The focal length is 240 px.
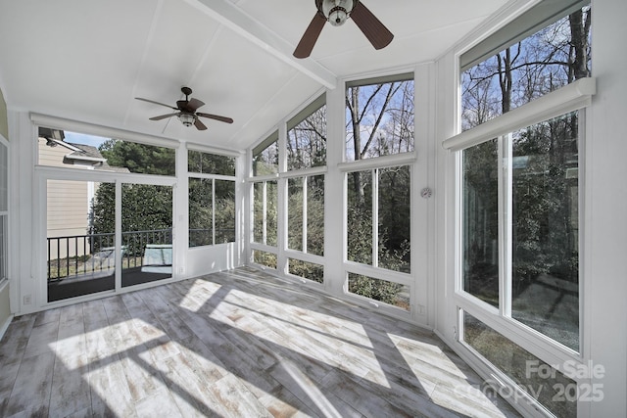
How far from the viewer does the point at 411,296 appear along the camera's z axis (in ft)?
10.0

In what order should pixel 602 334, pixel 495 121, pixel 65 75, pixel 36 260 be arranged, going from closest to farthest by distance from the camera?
pixel 602 334 → pixel 495 121 → pixel 65 75 → pixel 36 260

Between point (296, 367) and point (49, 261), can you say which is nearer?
point (296, 367)

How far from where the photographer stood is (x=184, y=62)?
2.85 metres

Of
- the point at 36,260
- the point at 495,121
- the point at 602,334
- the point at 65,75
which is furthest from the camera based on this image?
the point at 36,260

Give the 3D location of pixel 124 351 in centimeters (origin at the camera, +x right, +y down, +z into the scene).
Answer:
(-191, 145, 243)

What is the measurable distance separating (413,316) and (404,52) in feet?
10.6

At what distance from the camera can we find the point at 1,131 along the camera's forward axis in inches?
114

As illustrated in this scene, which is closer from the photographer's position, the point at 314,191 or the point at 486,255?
the point at 486,255

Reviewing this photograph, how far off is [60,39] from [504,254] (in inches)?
180

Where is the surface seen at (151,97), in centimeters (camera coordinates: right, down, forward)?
(-230, -158, 340)

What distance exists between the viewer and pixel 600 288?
1338 mm

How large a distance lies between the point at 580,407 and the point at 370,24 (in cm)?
274

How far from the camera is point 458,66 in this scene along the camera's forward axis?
2.59 meters

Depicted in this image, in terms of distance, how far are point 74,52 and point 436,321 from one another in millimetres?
4935

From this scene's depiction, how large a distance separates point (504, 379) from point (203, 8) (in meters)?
4.09

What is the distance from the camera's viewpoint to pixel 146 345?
101 inches

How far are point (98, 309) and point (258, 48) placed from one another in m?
4.19

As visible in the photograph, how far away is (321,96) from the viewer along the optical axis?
4195 mm

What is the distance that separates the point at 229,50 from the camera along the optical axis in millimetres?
2826

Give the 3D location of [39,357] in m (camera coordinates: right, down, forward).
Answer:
(-2.68, 1.46, 2.34)

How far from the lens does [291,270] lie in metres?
4.79

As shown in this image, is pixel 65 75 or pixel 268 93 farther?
pixel 268 93
